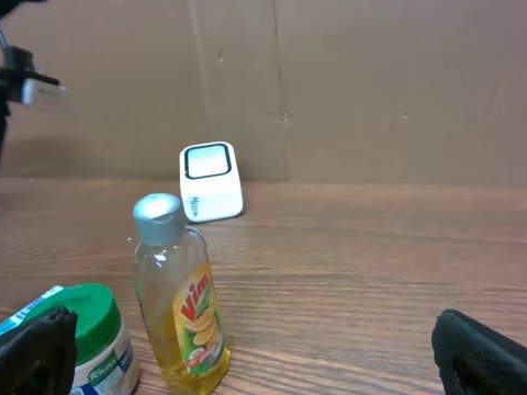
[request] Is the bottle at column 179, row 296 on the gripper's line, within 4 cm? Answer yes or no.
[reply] No
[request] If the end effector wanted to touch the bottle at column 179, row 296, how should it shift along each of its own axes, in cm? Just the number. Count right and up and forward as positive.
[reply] -5.8, -9.1, 11.9
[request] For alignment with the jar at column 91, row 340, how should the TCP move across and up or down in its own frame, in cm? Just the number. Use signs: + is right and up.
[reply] -12.1, -12.4
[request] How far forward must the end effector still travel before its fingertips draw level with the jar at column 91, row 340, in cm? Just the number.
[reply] 11.1
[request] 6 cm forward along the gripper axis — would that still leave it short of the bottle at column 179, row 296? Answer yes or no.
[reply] Yes
